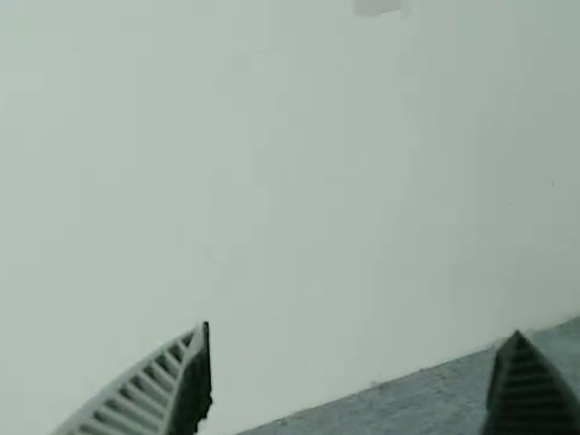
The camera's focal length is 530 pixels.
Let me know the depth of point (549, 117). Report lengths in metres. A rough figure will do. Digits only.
0.50
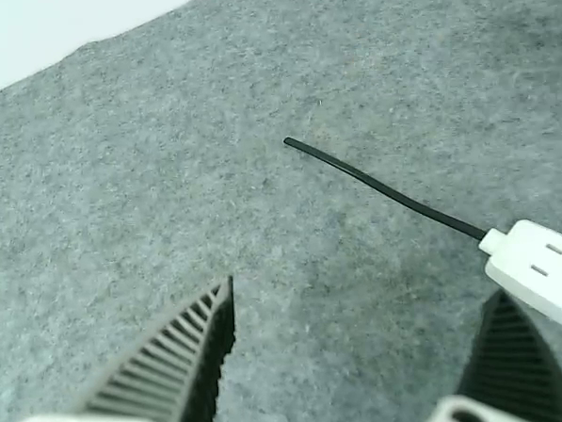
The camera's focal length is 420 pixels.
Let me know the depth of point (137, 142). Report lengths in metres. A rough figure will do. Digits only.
0.31
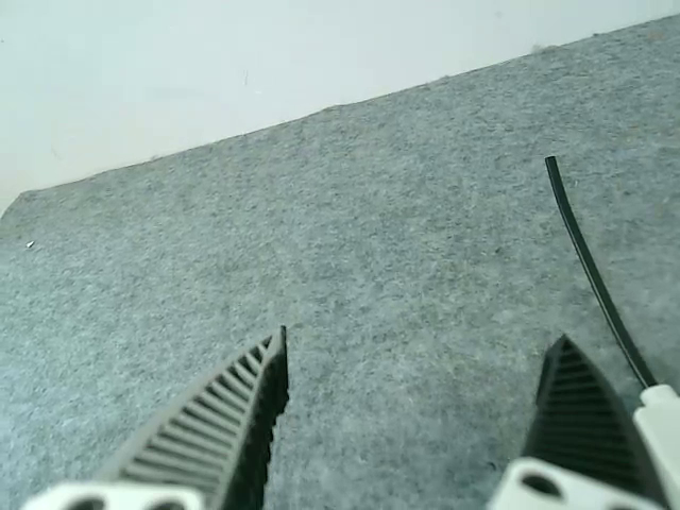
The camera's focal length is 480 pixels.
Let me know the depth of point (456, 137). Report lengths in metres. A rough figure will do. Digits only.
0.36
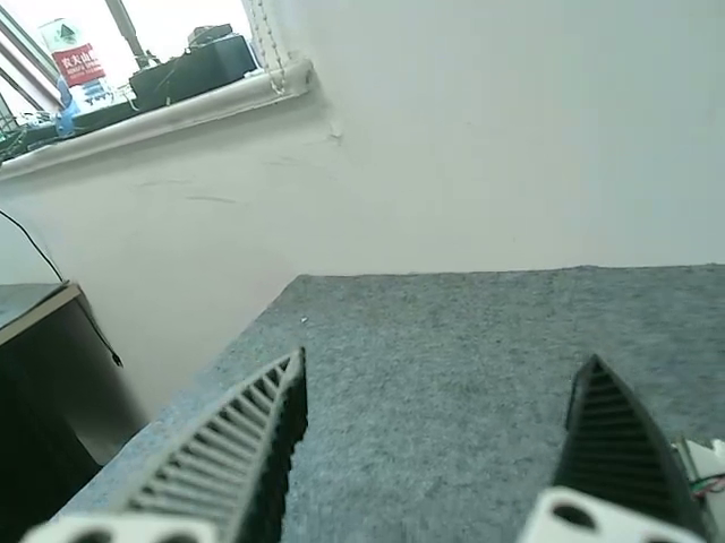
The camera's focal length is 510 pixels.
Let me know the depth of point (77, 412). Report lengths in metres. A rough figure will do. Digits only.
1.27
